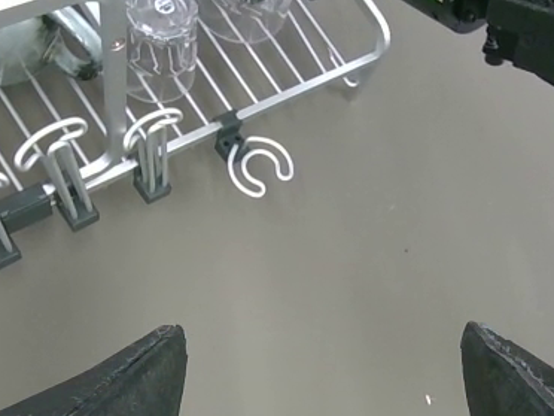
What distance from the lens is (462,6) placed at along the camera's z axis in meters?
0.284

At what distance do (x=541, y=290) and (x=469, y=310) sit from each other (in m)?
0.087

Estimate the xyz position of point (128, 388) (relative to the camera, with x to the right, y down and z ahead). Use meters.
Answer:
(-0.027, 0.033, 0.106)

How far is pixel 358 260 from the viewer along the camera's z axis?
1.647ft

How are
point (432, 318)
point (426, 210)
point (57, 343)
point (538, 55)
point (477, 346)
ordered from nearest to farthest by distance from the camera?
point (477, 346), point (538, 55), point (57, 343), point (432, 318), point (426, 210)

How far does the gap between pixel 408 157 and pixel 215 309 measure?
240 mm

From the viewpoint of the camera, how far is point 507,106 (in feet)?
2.028

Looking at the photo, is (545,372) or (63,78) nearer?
(545,372)

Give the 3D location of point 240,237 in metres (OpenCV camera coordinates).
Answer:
(-0.029, 0.025, 0.482)

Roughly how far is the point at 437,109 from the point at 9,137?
1.275 feet

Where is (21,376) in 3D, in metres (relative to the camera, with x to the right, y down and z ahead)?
(-0.175, 0.116, 0.401)

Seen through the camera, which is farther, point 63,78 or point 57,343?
point 63,78

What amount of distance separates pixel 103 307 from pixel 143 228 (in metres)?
0.069

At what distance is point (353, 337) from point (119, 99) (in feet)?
0.877

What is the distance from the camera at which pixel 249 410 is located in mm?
430

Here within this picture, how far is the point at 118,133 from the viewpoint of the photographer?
354 mm

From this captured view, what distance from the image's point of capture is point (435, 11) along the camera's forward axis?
0.949ft

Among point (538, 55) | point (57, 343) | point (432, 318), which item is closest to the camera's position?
point (538, 55)

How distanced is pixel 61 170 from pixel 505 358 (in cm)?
30.3

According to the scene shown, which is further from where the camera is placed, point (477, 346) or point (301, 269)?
point (301, 269)

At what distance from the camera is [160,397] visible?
4.92 inches

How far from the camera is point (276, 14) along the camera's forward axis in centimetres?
51.7

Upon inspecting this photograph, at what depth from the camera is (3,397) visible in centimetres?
39.3
